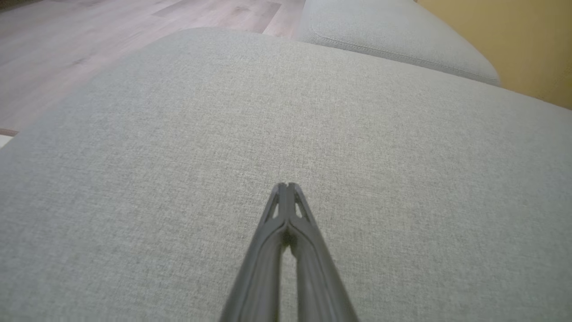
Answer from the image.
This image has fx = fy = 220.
distance camera the point at (229,16)
In mm, please. Tell me briefly. 1526 millimeters, roughly.
I want to know how far the point at (474,129) is from the camera. In mm, please. Tell me briefly. Estimated at 232 millimeters.
Quick check: how far is the point at (498,34) from the point at (474,129)? In mm, please. Tell me briefly. It comes to 707 millimeters.
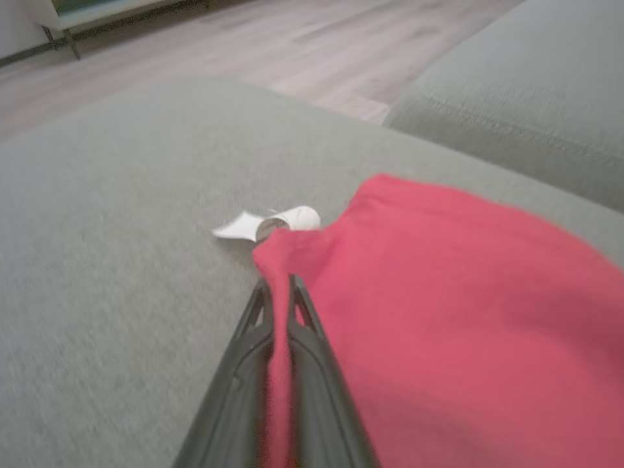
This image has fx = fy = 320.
distance camera the point at (494,46)
In mm, please. Tell me briefly. 458 millimeters, roughly.
I want to know how far the point at (308,74) is from the camera. In mm, please. Tell me briefly. Estimated at 1319 millimeters.
Quick check: how far is the point at (494,46) from the point at (77,264)? In mm, please. Tell me briefly. It comes to 540 millimeters.
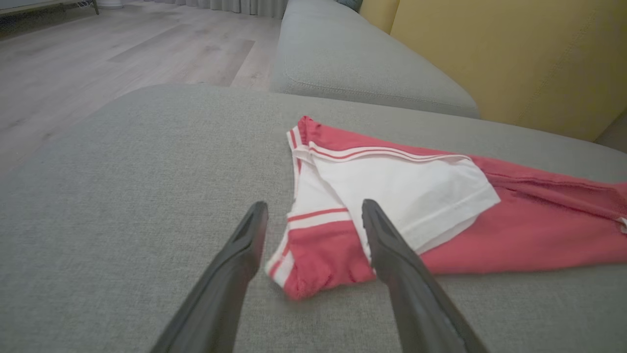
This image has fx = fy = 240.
distance camera the point at (223,340)
In mm, please. Tell me briefly. 63 millimeters, roughly.
I want to know how far the point at (55,71) is from the camera. In mm, please. Tell me briefly. Estimated at 1113 millimeters.
Quick check: how far is the point at (68,325) from the point at (396,278)? In mm, please. Tell me briefly. It comes to 173 millimeters.
